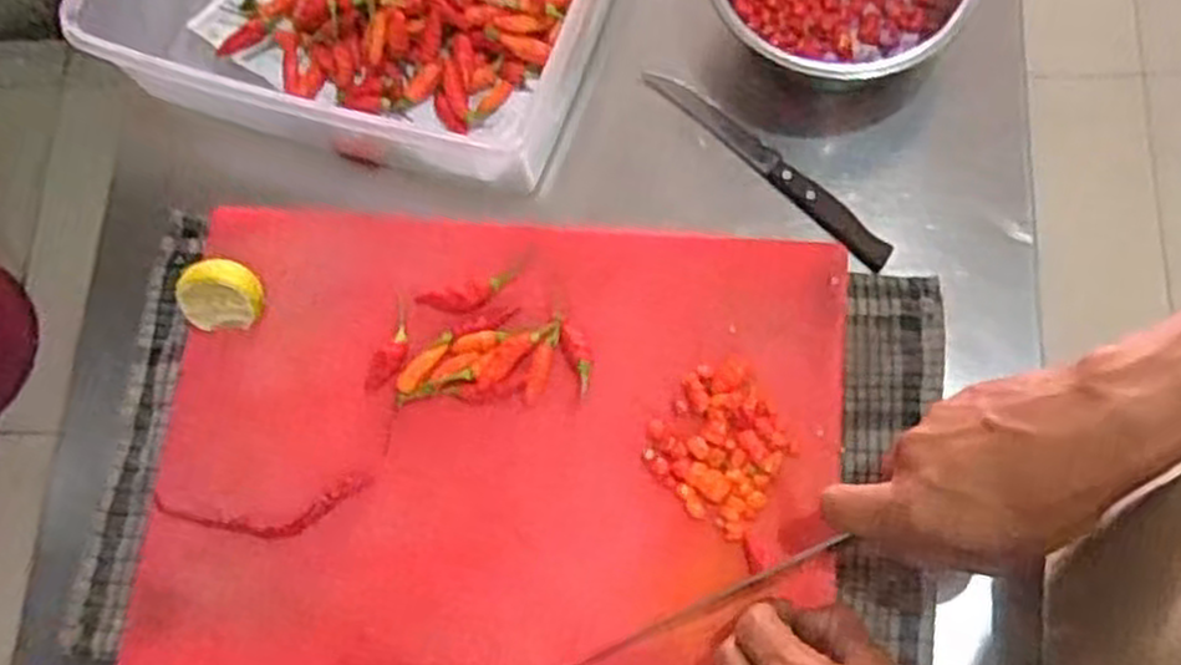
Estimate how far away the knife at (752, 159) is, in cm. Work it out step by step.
Edge pixels: (651, 73), (885, 268)
Actual size across the view ~ 19.3 cm
Size in the image = sqrt((885 - 651)**2 + (268 - 73)**2) = 305 px
Focal length ~ 960 px
Depth = focal length * actual size / size in the image = 960 * 19.3 / 305 = 60.7 cm
